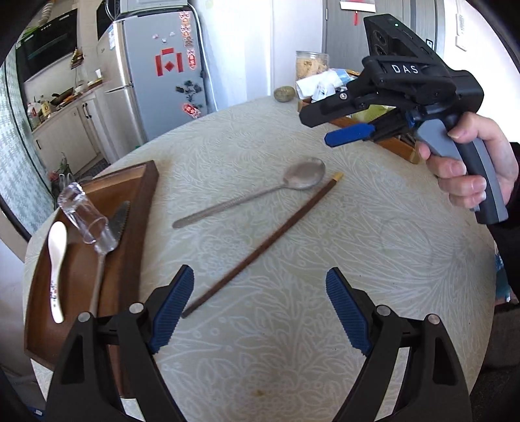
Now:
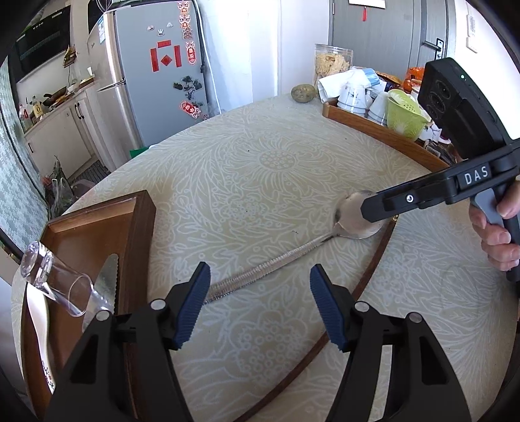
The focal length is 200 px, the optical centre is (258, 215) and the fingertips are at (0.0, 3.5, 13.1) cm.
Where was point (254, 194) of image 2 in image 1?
[229, 164]
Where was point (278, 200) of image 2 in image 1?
[245, 167]
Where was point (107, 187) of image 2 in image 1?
[121, 165]
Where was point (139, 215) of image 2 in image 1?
[147, 177]
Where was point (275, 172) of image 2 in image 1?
[247, 151]
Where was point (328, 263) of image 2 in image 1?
[274, 202]
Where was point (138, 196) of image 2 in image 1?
[148, 164]
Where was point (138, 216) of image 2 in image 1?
[147, 175]
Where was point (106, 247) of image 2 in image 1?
[119, 199]
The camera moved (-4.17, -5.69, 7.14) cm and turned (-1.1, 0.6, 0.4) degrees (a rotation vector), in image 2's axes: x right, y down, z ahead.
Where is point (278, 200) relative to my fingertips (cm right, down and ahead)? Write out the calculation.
In image 1: (245, 167)
Lens distortion: small
With the camera's turn undone = (245, 167) rotated by (1.1, -0.6, -0.4) degrees = (242, 163)
Disparity in y = 163 − 200 = -37 px
Pixels from centre = 163 − 215 = -52 px
Depth = (focal length × move down − pixels from centre × move ahead) ÷ disparity = (200 × (-5.69) − (-52) × 7.14) ÷ (-37) = (-1138 − (-371.28)) ÷ (-37) = -766.72 ÷ (-37) = 20.7 cm
Right of the camera = (x − centre x) × depth ÷ focal length = (278 − 258) × 20.7 ÷ 200 = 2.1 cm
Down from the camera = (y − centre y) × depth ÷ focal length = (200 − 215) × 20.7 ÷ 200 = -1.6 cm
Offset = (right, down, depth) − fingertips = (2.1, -1.6, 20.7) − (0.0, 3.5, 13.1) = (2.1, -5.1, 7.6) cm
Between the fingers? no
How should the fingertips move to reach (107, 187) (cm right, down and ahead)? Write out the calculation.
In image 1: (121, 165)
Lens distortion: too large to triangulate
Depth ≈ 23.0 cm
Right of the camera ≈ -22.2 cm
Down from the camera ≈ -4.0 cm
Offset = (right, down, depth) − fingertips = (-22.2, -4.0, 23.0) − (0.0, 3.5, 13.1) = (-22.2, -7.5, 9.9) cm
Between the fingers? no
